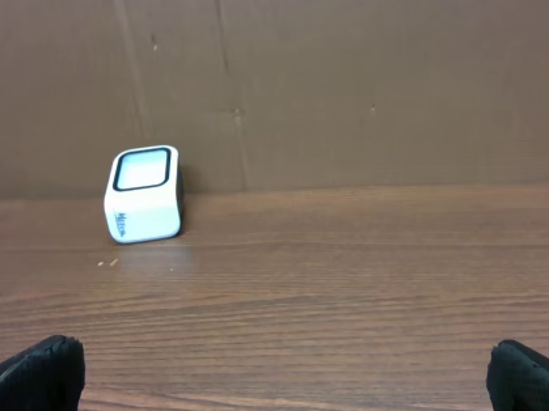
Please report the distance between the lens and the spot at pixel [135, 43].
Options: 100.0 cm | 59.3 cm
59.3 cm

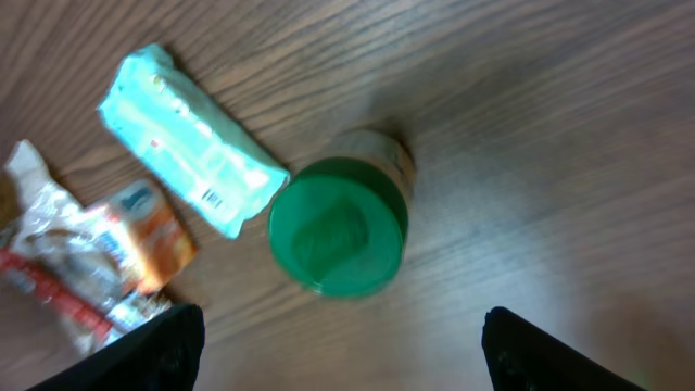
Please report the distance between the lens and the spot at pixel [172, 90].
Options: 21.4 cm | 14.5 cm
21.4 cm

